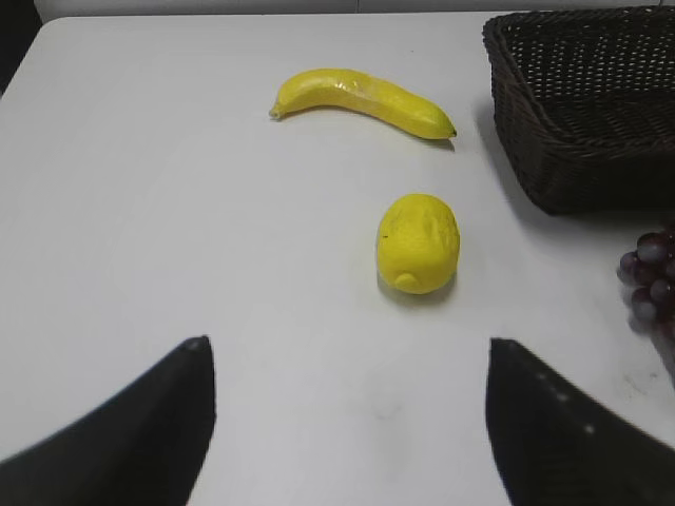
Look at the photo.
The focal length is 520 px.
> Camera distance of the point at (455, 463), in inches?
Roughly 12.8 inches
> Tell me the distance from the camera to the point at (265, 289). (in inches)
Roughly 16.0 inches
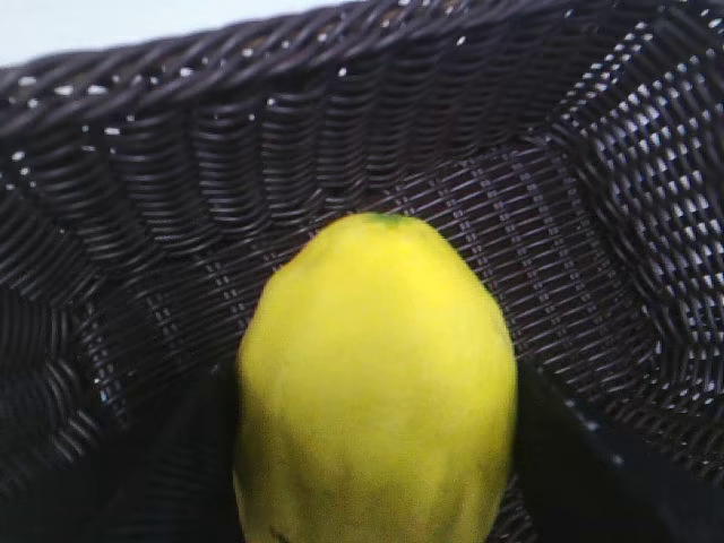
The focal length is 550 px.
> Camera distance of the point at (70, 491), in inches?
Roughly 2.8 inches
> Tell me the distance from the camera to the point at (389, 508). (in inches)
Roughly 3.8 inches
